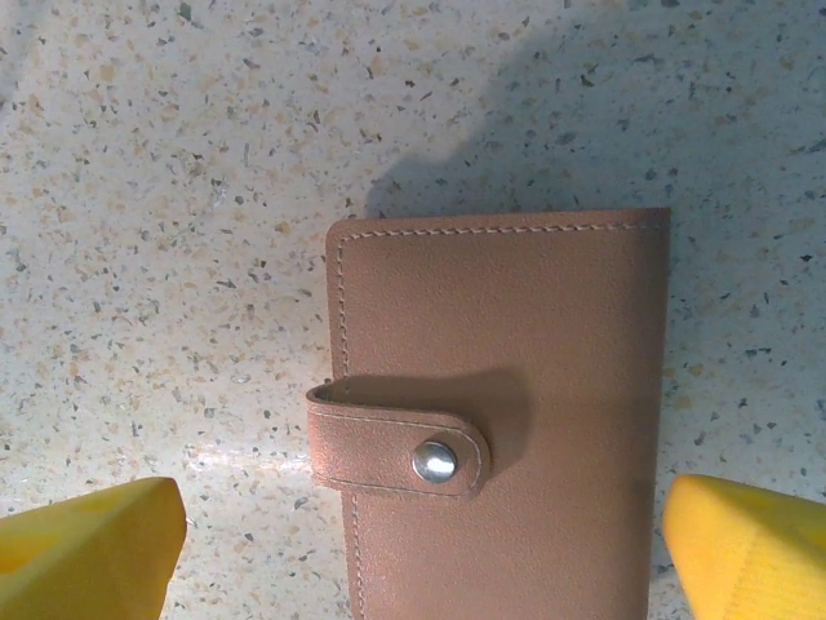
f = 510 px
- How much approach distance remains between the fingertips and the silver snap?
- 0.016m
